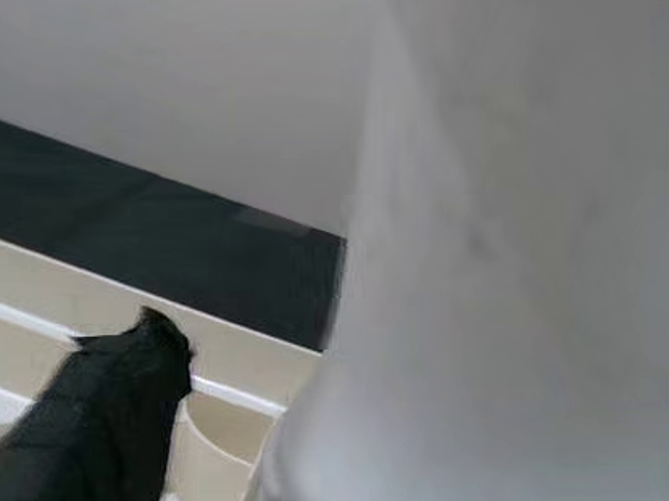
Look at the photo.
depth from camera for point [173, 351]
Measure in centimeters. 9.6 cm
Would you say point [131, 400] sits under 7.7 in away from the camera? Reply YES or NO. YES
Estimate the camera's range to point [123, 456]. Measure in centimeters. 7.6 cm
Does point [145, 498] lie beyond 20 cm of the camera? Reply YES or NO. NO
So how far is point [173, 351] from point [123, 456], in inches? 0.9 in
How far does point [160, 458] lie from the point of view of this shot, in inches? 3.6 in
